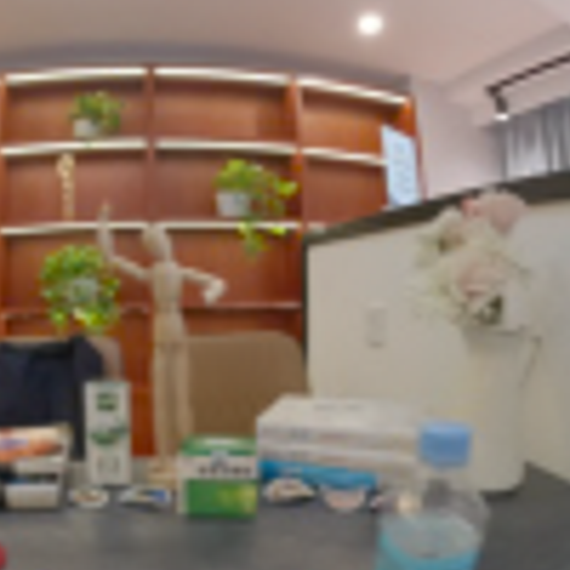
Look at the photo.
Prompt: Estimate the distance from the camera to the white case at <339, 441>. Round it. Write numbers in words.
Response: two feet

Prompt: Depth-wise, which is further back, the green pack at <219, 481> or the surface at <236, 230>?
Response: the surface at <236, 230>

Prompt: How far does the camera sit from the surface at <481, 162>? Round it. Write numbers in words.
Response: ten feet

